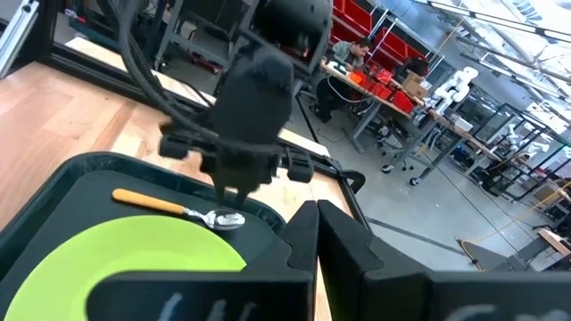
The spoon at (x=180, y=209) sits 417 mm from the camera.
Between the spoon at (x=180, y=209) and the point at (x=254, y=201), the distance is 130 mm.
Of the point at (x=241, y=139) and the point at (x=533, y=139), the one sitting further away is the point at (x=533, y=139).
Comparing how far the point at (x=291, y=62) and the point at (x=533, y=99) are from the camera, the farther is the point at (x=533, y=99).
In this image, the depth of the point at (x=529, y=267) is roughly 2355 mm.
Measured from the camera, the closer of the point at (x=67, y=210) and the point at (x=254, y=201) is the point at (x=67, y=210).
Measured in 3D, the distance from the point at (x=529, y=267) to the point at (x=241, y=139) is 3073 mm.
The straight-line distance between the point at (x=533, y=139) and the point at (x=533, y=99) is 625 mm.
